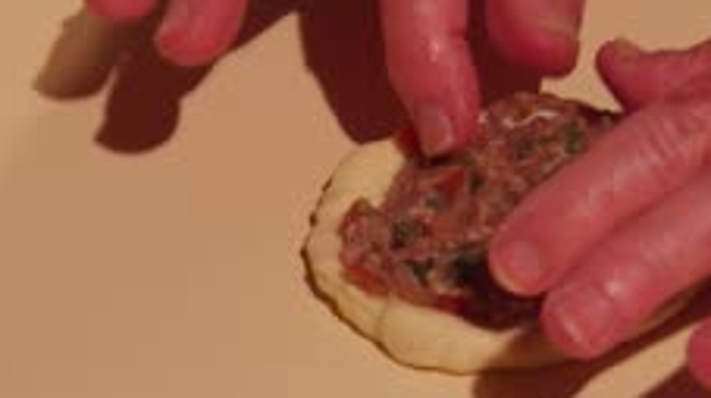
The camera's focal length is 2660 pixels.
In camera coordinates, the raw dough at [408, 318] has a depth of 63.2 cm.
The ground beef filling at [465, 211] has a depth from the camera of 65.3 cm.
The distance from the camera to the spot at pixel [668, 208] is 61.3 cm.
